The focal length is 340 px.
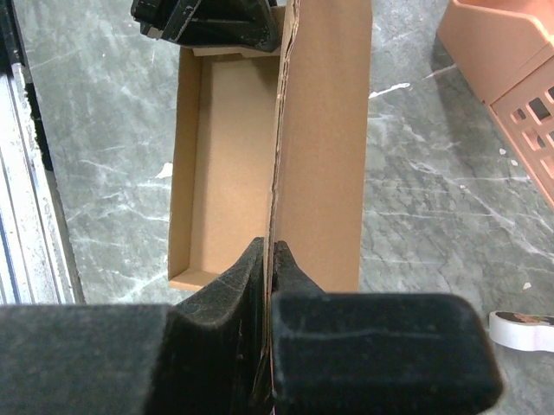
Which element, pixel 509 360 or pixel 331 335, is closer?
pixel 331 335

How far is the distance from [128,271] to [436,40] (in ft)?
1.01

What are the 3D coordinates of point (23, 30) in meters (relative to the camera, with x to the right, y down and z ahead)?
(-0.253, -0.170, 0.329)

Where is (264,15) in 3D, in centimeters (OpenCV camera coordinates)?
(-1.2, -11.6, 20.7)

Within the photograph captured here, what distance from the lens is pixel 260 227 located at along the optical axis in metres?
0.27

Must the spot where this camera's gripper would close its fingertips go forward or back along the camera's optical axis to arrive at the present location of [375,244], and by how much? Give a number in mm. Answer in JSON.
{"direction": "forward", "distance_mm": 102}

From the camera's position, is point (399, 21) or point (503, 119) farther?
point (399, 21)

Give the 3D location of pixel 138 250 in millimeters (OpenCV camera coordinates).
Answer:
(-126, 39, 294)

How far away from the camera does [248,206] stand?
26.9 centimetres

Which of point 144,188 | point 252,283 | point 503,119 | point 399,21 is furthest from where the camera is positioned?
point 144,188

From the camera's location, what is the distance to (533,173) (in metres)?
0.23

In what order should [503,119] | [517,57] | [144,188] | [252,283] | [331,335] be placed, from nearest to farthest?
[331,335] → [252,283] → [517,57] → [503,119] → [144,188]

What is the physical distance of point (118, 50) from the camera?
0.998ft

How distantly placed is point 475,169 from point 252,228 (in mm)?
169

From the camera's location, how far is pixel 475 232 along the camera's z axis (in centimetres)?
23.7

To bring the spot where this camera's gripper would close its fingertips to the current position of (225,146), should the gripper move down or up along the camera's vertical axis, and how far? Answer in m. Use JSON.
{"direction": "up", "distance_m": 0.064}

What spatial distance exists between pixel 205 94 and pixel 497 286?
10.27 inches

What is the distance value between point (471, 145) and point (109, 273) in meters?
0.31

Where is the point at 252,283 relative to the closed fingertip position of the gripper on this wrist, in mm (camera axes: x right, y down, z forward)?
(-6, 6, -52)

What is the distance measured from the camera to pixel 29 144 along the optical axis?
323mm

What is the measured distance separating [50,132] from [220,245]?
0.20 m

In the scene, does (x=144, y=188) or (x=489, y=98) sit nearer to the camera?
(x=489, y=98)

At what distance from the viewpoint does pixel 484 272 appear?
0.24 metres

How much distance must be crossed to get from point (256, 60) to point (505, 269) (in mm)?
236

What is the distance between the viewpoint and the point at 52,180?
319 mm

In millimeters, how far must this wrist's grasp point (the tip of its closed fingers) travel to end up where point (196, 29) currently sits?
144

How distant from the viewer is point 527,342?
202 mm
